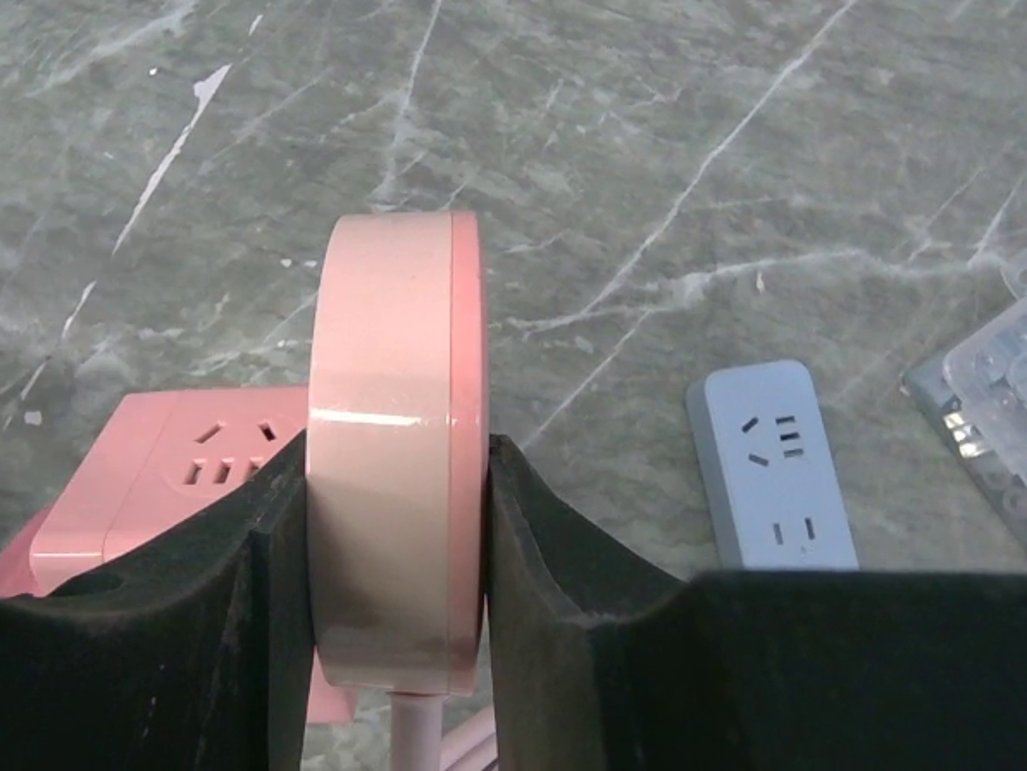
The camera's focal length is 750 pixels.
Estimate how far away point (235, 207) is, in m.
0.33
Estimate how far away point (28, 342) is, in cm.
31.3
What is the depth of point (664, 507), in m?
0.31
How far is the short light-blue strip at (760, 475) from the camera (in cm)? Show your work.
True span: about 4.8 cm
Endpoints: (705, 488), (831, 459)
Apparent span = sqrt((831 - 705)^2 + (488 - 459)^2) = 129 px
Distance from the camera = focal length * true span / apparent span = 750 * 4.8 / 129 = 27.9 cm
